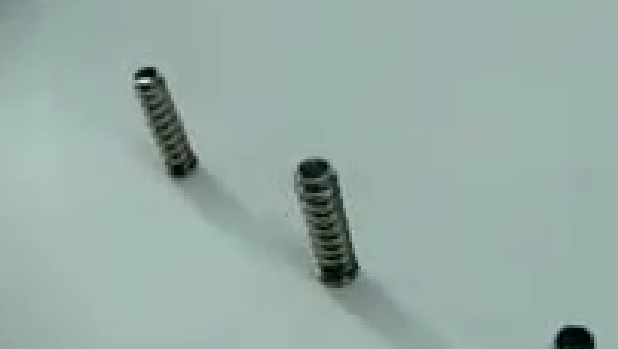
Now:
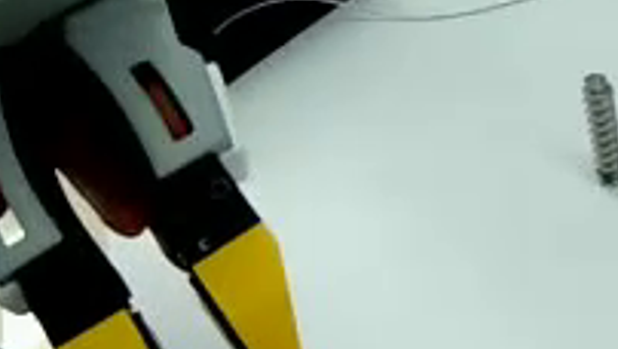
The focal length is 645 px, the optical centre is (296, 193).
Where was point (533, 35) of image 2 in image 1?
[155, 10]
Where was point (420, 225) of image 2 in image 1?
[4, 221]
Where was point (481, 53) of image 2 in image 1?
[102, 30]
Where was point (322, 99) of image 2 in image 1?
out of view
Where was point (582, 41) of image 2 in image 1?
[199, 16]
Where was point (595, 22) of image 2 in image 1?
out of view
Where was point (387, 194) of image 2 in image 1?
out of view
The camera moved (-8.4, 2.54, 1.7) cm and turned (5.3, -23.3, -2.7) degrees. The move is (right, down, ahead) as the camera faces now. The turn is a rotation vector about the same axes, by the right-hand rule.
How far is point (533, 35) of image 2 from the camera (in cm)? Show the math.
Match in image 1: (155, 10)
Lens distortion: too large to triangulate
Depth by eye: about 43.9 cm
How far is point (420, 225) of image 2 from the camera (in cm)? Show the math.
Match in image 1: (4, 221)
Lens distortion: too large to triangulate
Depth by eye: about 33.4 cm
